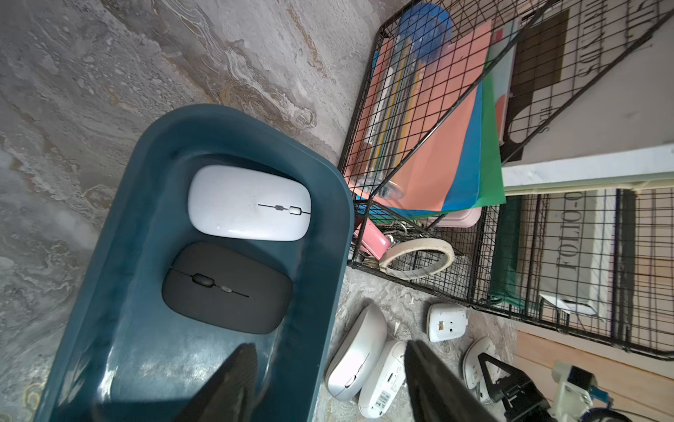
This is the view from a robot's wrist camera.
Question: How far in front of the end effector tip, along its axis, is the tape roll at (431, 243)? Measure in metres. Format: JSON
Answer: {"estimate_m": 0.159}

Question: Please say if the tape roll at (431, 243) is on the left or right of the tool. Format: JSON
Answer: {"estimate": "right"}

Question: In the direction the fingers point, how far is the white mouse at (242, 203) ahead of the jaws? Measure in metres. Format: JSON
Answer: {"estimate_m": 0.120}

